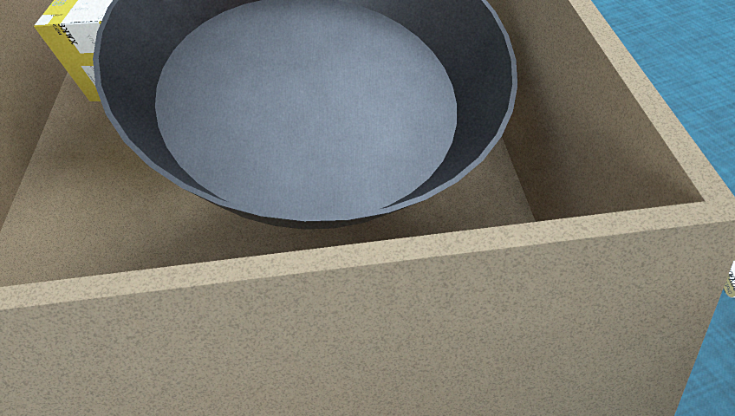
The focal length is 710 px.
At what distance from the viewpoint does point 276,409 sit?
0.945 feet

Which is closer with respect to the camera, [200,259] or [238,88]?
[238,88]

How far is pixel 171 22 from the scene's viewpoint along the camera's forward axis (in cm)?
45.1

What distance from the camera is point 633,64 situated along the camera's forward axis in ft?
1.032

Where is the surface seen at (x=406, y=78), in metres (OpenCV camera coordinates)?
(0.025, -0.084, 0.461)

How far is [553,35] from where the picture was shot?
15.57 inches

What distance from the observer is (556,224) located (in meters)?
0.244

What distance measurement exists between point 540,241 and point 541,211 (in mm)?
234

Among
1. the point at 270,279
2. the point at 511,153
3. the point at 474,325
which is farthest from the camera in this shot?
the point at 511,153

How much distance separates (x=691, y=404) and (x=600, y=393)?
0.353 ft

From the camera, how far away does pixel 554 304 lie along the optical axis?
0.854ft

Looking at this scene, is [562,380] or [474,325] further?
[562,380]

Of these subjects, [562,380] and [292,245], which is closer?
[562,380]

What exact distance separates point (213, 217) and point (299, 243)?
72mm

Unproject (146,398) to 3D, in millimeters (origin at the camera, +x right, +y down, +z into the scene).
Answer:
(-85, 73, 275)

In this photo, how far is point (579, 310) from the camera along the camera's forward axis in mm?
264

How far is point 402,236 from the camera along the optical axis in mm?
484

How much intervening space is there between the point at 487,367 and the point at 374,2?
29.6cm

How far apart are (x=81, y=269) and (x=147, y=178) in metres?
0.096

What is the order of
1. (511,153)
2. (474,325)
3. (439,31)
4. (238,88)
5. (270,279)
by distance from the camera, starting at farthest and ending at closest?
1. (511,153)
2. (439,31)
3. (238,88)
4. (474,325)
5. (270,279)

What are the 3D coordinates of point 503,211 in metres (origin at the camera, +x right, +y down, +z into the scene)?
(0.094, 0.002, 0.495)

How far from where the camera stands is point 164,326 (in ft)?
0.814

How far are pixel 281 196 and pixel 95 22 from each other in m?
0.215
